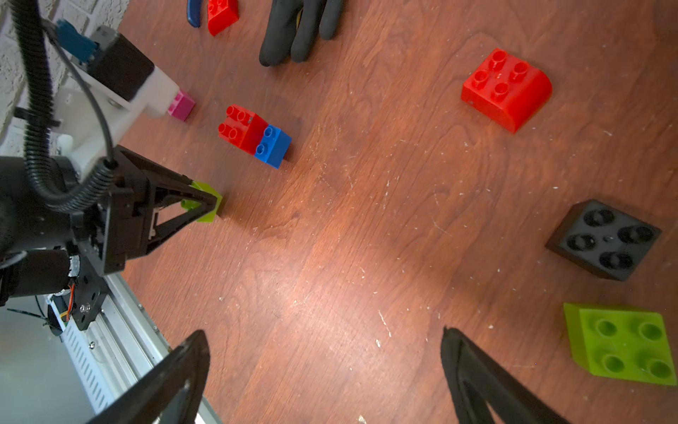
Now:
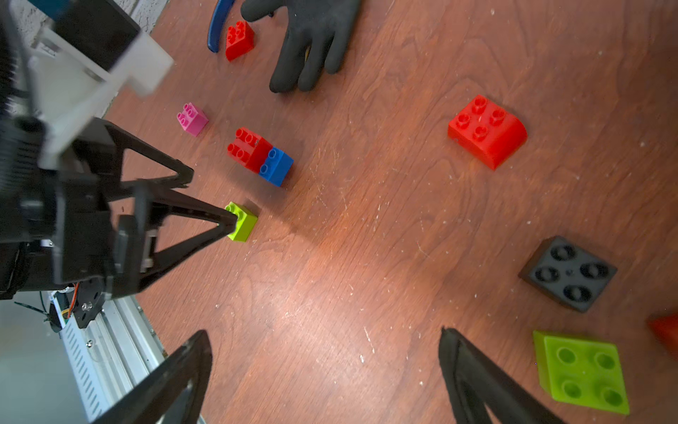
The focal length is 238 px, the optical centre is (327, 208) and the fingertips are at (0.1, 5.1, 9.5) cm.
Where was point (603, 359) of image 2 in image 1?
[648, 329]
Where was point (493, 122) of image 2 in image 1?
[514, 77]
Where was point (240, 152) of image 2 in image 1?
[233, 132]
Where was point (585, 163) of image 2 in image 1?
[618, 117]
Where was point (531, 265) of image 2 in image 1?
[560, 234]
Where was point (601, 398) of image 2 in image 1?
[647, 370]
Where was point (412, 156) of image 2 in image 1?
[421, 124]
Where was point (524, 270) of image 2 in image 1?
[552, 239]
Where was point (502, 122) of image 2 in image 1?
[525, 77]
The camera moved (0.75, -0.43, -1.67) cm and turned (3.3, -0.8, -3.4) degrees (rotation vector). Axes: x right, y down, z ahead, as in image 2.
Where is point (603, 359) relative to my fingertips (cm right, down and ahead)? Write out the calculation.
In image 1: (648, 329)
Lens distortion: small
Without the rotation = (648, 329) rotated by (-3.3, 0.8, 3.4) degrees = (660, 370)
Disparity in x = 660 − 603 = 57 px
Pixels from centre = 660 − 327 = 333 px
Depth = (focal length × move right − pixels from centre × move ahead) ÷ disparity = (238 × 0.75 − 333 × (-1.67)) ÷ 57 = (178.5 − (-556.11)) ÷ 57 = 734.61 ÷ 57 = 12.9 cm
Right of the camera ≈ 15.0 cm
Down from the camera ≈ 7.6 cm
Offset = (right, down, depth) − fingertips = (15.0, 7.6, 12.9) − (0.1, 5.1, 9.5) = (14.9, 2.5, 3.4) cm
Between the fingers? no
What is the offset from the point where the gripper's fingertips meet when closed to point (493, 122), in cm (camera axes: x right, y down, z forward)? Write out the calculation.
In image 1: (514, 77)
Lens distortion: small
Without the rotation = (514, 77) rotated by (-3.3, 0.8, 3.4) degrees = (521, 104)
Disparity in x = 521 − 493 = 28 px
Pixels from centre = 521 − 327 = 194 px
Depth = (focal length × move right − pixels from centre × move ahead) ÷ disparity = (238 × 0.75 − 194 × (-1.67)) ÷ 28 = (178.5 − (-323.98)) ÷ 28 = 502.48 ÷ 28 = 17.9 cm
Right of the camera ≈ 12.6 cm
Down from the camera ≈ -6.0 cm
Offset = (right, down, depth) − fingertips = (12.6, -6.0, 17.9) − (0.1, 5.1, 9.5) = (12.5, -11.1, 8.4) cm
Between the fingers? no
